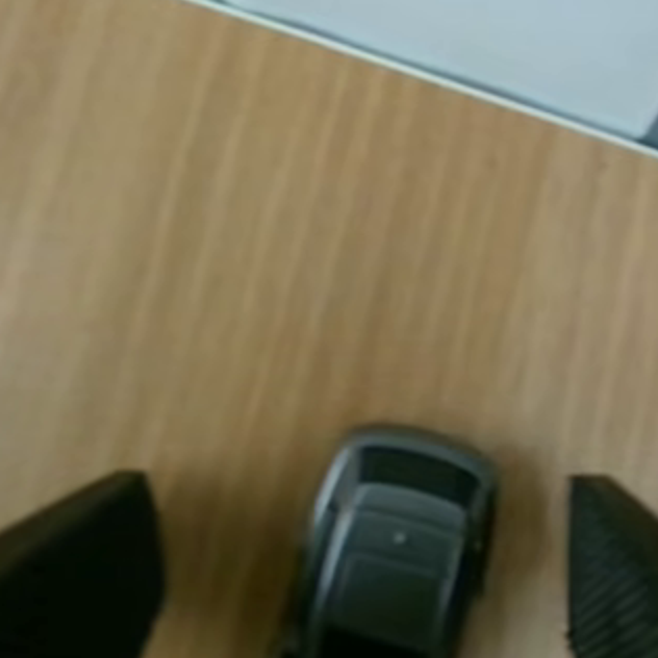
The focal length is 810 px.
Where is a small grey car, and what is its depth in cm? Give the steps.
Position in the image: (375, 604)
Opposite edges: (296, 594), (459, 637)
Apparent size = √((459 − 296)² + (637 − 594)²) = 169 px
Real size ≈ 2.3 cm
Depth = focal length × real size / apparent size = 810 × 2.3 / 169 = 11.0 cm
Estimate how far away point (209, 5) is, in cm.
13.4
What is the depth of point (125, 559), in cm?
10.5
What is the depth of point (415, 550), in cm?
10.8
